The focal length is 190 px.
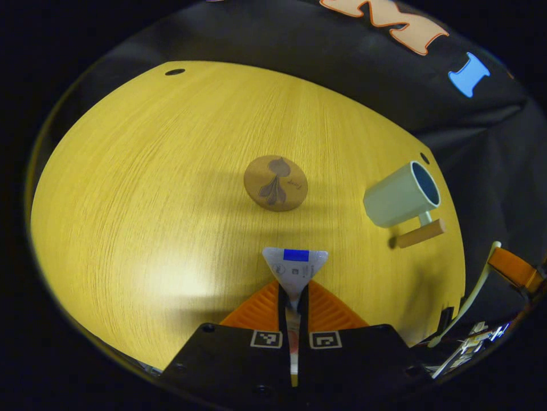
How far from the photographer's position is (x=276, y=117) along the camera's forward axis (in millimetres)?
288

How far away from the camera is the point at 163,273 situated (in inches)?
5.53

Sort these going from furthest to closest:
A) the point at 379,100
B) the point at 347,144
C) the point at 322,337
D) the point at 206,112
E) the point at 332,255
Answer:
the point at 379,100 → the point at 347,144 → the point at 206,112 → the point at 332,255 → the point at 322,337

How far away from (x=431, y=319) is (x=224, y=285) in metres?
0.411

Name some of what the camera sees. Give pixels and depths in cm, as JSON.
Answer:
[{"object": "white toothpaste tube", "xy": [296, 267], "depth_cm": 12.4}, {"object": "pale green cup", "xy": [400, 195], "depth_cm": 19.1}, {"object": "round cork coaster", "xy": [276, 182], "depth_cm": 21.9}]

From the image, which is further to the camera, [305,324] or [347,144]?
[347,144]

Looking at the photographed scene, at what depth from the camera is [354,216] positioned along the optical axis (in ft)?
0.782

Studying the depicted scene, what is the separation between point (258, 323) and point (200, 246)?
0.108m

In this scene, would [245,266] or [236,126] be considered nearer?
[245,266]

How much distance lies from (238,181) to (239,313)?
15.8cm

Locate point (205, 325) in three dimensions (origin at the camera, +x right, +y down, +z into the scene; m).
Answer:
(-0.037, 0.067, 0.069)

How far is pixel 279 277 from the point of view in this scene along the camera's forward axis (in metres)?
0.123

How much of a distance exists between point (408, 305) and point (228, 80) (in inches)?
24.27

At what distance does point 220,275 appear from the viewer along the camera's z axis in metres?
0.157

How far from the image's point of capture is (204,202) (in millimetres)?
185

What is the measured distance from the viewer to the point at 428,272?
23.9 centimetres

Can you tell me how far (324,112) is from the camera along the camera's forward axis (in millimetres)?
351

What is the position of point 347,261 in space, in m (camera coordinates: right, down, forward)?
(0.090, 0.079, 0.203)
